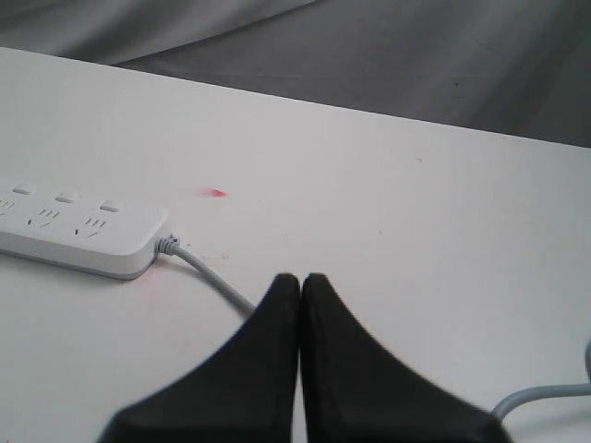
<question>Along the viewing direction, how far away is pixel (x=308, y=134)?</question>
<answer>24.0 inches</answer>
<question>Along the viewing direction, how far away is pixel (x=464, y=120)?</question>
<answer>46.7 inches</answer>
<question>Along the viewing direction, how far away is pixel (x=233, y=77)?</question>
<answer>50.0 inches</answer>
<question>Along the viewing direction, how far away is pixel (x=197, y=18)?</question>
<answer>47.0 inches</answer>
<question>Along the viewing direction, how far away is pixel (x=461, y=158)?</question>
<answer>23.0 inches</answer>
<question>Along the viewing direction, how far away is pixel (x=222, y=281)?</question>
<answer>14.6 inches</answer>
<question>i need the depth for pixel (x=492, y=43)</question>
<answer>42.6 inches</answer>
